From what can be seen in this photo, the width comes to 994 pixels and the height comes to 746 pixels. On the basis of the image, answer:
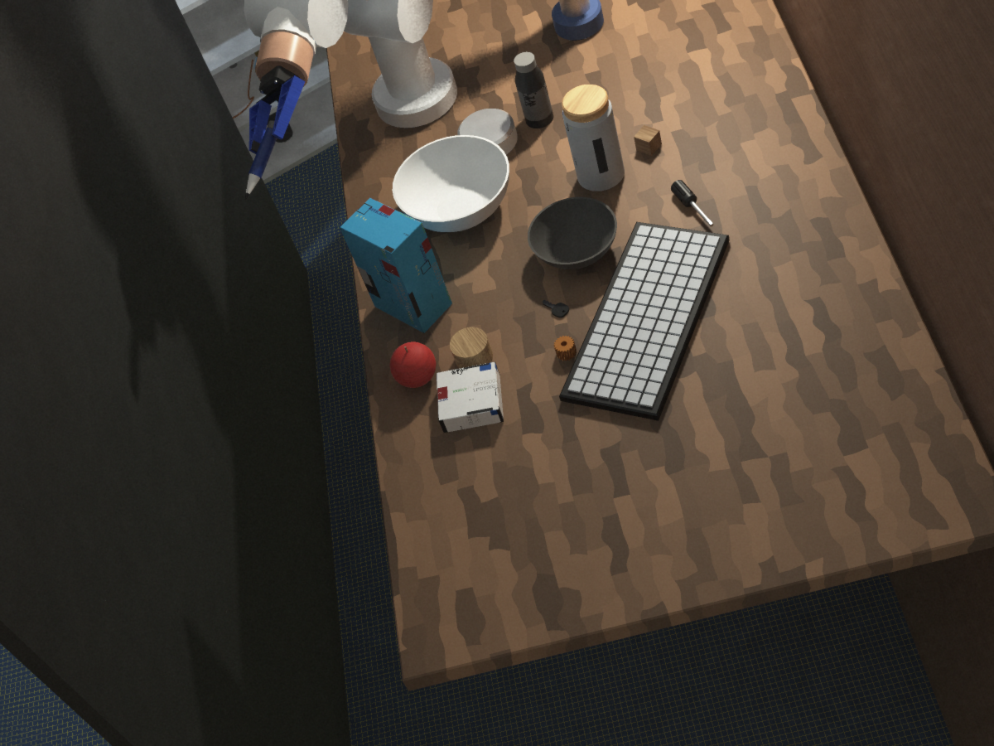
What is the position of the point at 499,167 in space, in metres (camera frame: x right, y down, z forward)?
(0.003, -0.292, 1.982)

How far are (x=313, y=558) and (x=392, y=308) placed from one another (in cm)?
88.8

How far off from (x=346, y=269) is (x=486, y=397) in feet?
5.230

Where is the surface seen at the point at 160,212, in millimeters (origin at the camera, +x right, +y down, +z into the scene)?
(-536, -255, 2212)

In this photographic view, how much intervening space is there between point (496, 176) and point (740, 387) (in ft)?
1.674

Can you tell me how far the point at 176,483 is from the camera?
1943 mm

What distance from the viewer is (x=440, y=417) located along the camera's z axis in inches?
68.52

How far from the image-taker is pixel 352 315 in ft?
10.445

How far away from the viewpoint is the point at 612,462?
1677mm

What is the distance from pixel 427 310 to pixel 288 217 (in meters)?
1.661

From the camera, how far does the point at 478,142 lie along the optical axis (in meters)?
1.992

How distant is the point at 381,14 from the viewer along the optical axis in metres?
1.970

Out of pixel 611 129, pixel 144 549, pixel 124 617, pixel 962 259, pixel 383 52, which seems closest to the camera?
pixel 962 259

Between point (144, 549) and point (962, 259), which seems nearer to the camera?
point (962, 259)

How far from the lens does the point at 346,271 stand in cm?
327.3

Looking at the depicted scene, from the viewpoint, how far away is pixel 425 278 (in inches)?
71.57

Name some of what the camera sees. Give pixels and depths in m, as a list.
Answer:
- box [397, 264]: 1.761 m
- bowl [572, 232]: 1.915 m

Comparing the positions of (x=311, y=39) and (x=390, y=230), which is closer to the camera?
(x=390, y=230)
